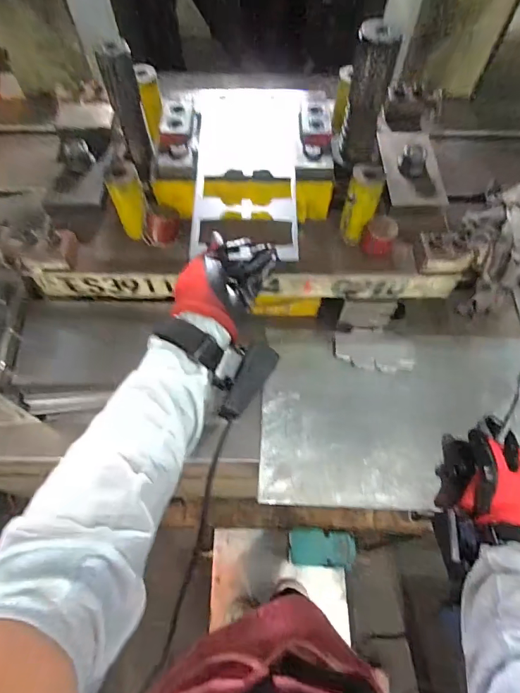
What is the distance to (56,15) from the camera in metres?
0.803

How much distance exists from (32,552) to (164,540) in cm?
108.9

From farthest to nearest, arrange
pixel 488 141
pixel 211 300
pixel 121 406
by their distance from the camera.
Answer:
pixel 488 141 > pixel 211 300 > pixel 121 406

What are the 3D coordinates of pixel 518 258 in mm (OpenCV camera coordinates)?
(425, -146, 672)

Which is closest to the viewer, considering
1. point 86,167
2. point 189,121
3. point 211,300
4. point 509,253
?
point 211,300

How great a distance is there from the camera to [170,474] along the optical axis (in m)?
0.320

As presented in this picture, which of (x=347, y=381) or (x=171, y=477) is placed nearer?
(x=171, y=477)

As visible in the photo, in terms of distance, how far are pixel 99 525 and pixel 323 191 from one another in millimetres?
468

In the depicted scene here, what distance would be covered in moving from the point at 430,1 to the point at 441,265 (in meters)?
0.618

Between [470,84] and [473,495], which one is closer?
[473,495]

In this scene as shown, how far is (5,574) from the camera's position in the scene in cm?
22.9

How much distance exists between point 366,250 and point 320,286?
0.254 feet

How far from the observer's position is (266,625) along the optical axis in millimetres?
686

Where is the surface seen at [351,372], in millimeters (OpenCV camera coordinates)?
(139, 39, 616)

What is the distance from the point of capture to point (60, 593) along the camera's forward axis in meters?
0.222

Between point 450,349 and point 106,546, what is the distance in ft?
1.849

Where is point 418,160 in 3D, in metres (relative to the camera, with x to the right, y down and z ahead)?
(0.227, -0.266, 0.585)

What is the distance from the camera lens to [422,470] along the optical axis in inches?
21.80

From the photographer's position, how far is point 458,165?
857mm

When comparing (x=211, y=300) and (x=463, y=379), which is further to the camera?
(x=463, y=379)

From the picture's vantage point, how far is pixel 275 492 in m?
0.539

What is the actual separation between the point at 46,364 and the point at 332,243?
0.415 meters

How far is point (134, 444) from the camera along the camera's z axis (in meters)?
0.293
